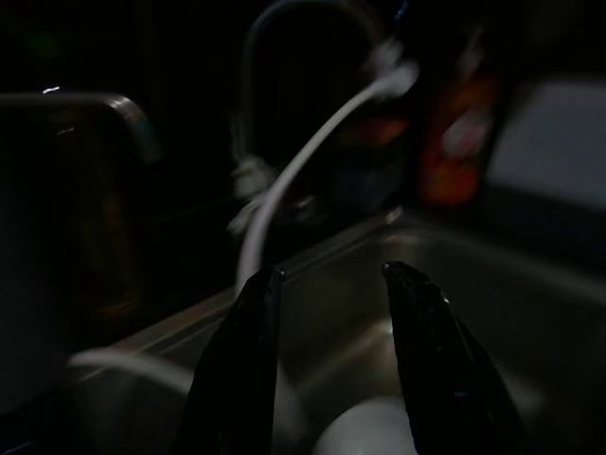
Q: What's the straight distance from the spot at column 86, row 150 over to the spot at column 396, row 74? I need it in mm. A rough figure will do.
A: 310 mm
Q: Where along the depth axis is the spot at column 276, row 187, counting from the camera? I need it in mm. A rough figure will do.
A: 372 mm
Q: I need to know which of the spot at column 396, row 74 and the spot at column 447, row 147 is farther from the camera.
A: the spot at column 447, row 147
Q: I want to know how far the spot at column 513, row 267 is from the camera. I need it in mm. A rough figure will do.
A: 532 mm
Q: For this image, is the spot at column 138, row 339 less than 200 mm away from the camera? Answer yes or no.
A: no
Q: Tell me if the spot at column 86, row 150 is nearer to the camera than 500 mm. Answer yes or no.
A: yes
